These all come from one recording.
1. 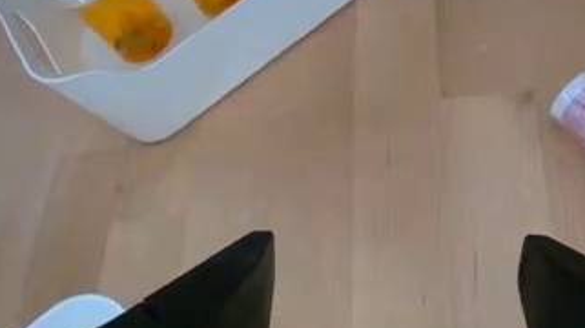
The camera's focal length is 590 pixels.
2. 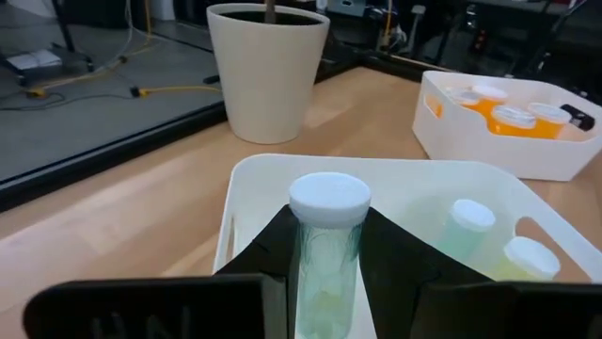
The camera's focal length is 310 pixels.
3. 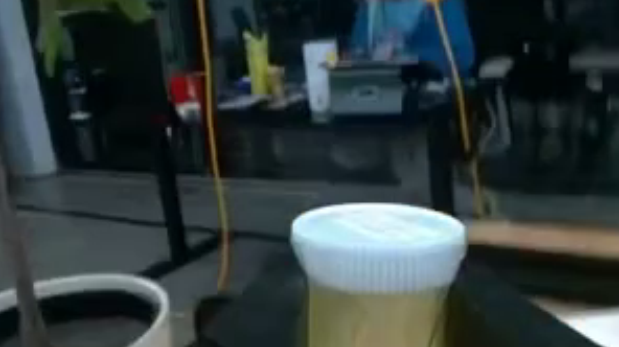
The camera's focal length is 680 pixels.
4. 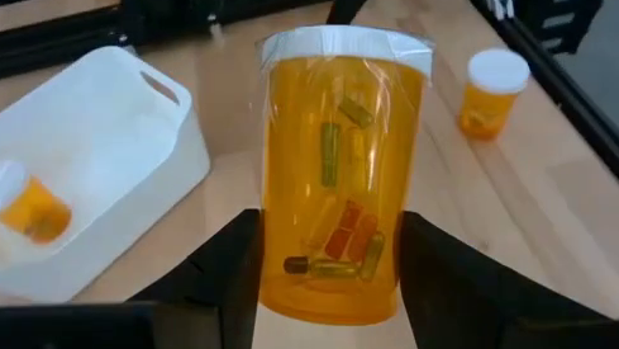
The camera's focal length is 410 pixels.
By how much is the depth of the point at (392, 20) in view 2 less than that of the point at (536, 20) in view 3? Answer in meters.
0.689
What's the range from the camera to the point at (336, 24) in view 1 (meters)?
0.355
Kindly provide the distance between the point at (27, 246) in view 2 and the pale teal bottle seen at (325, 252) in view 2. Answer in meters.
0.250
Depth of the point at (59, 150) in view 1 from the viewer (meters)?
0.381
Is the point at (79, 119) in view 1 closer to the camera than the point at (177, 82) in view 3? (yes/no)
Yes.
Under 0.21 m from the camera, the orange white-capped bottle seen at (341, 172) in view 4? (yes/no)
Yes.
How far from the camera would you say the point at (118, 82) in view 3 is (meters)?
2.638
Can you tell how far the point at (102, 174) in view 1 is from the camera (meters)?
0.362
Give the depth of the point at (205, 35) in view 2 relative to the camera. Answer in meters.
4.245
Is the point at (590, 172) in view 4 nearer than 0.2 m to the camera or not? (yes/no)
No.
